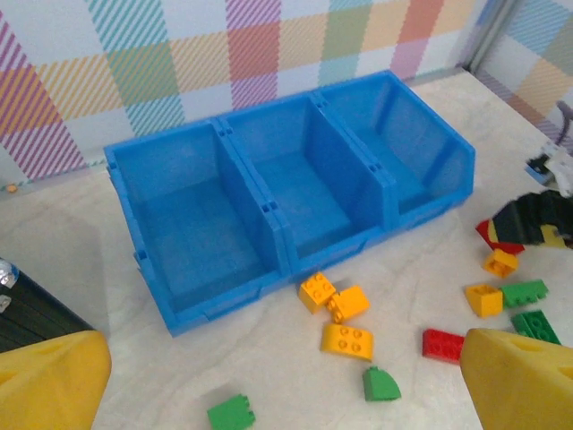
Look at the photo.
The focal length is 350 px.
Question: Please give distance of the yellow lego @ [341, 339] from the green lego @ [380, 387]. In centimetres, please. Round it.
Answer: 7 cm.

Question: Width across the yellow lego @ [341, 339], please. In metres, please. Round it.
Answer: 0.03 m.

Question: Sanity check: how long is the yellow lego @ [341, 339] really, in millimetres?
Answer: 60 mm.

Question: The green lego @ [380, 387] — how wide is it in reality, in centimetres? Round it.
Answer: 3 cm.

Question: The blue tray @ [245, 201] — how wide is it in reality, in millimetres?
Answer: 244 mm.

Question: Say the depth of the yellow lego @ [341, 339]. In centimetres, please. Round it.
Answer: 42 cm.

